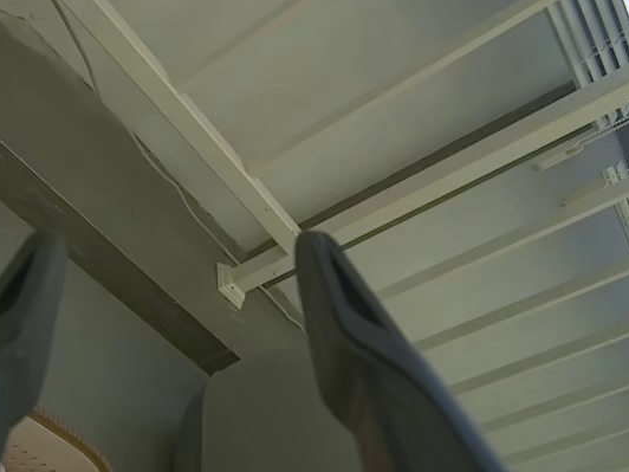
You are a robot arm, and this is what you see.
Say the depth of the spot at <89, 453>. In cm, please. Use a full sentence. Seen from the camera, the spot at <89, 453> lies at a depth of 51.5 centimetres.
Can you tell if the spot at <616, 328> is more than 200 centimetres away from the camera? nope
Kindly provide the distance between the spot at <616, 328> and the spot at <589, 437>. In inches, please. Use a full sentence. Measured point to point, the spot at <616, 328> and the spot at <589, 437> are 12.8 inches apart.
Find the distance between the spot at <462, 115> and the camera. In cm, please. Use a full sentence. The depth of the spot at <462, 115> is 120.6 centimetres.
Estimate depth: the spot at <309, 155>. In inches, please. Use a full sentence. In this image, the depth of the spot at <309, 155> is roughly 47.4 inches.
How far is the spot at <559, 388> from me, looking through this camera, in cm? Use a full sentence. From where the picture was taken, the spot at <559, 388> is about 141.8 centimetres away.
